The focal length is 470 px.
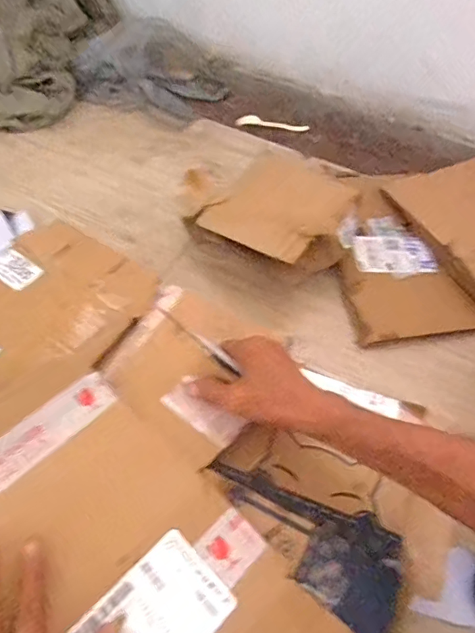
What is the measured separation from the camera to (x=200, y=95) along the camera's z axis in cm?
104.0

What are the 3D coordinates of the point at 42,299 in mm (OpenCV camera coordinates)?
(-219, -19, 532)

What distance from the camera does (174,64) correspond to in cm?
102.7

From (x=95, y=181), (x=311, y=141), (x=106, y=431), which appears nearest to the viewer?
(x=106, y=431)

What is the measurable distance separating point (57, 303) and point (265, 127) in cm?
64.2

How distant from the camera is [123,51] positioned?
98.7cm

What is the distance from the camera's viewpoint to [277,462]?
1.485 feet

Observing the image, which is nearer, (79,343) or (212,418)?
(212,418)

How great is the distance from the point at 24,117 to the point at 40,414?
0.727 meters

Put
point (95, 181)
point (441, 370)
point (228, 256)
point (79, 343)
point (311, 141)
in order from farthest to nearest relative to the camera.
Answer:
point (311, 141), point (95, 181), point (228, 256), point (441, 370), point (79, 343)

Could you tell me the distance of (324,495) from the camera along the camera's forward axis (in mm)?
439

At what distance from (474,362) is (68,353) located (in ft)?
1.814

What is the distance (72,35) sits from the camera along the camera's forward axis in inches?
39.84

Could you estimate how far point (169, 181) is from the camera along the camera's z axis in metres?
0.881

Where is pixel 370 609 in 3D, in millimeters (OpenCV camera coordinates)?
(107, 235, 380)

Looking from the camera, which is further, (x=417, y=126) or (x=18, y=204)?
(x=417, y=126)

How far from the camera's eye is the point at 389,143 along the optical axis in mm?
1047

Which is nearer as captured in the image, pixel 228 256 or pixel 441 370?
pixel 441 370

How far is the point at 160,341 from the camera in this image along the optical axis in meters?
0.513

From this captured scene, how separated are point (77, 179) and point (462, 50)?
2.610 ft

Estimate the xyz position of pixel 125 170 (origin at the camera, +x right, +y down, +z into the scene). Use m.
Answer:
(-0.210, -0.276, 0.894)

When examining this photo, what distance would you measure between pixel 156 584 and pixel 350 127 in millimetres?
1004

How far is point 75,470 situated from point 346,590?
24.5 cm
